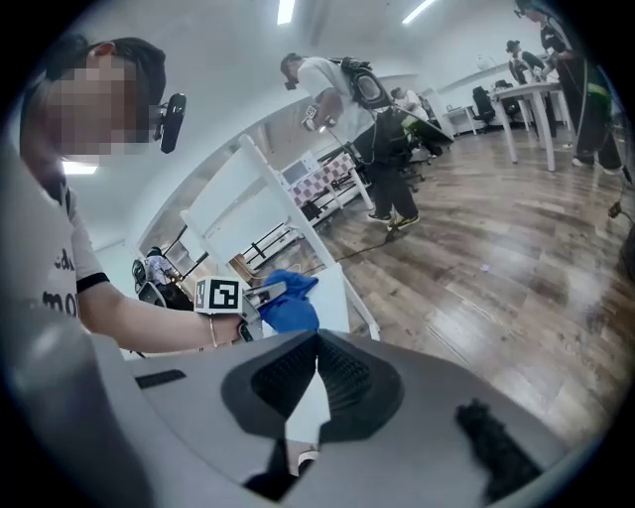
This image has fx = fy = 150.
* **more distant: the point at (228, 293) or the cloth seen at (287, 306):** cloth seen at (287, 306)
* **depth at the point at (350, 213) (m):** 2.181
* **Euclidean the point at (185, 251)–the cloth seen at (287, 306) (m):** 2.223
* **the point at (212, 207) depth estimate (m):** 0.383
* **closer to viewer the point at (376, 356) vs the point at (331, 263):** point at (376, 356)
